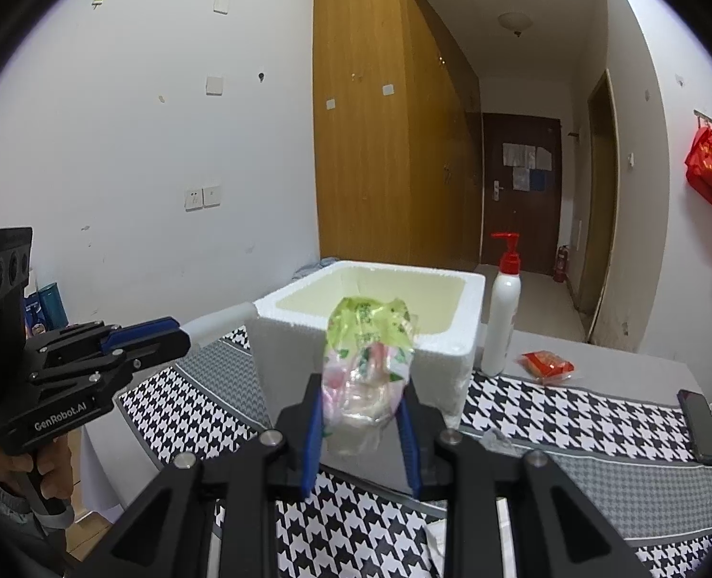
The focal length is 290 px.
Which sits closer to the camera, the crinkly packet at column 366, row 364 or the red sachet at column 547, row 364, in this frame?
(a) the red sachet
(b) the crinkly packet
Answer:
(b)
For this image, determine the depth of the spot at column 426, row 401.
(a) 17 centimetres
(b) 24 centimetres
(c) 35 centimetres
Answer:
(a)
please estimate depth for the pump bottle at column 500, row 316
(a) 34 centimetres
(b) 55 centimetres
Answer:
(a)
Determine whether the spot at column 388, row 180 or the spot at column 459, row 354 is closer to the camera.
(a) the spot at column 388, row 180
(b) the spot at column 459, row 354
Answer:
(b)
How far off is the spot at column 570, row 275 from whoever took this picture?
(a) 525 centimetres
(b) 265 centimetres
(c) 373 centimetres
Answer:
(b)
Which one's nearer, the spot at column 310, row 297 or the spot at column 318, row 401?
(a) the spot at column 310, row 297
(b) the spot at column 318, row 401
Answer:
(b)
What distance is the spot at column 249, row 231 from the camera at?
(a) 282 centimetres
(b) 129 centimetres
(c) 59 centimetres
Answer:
(b)
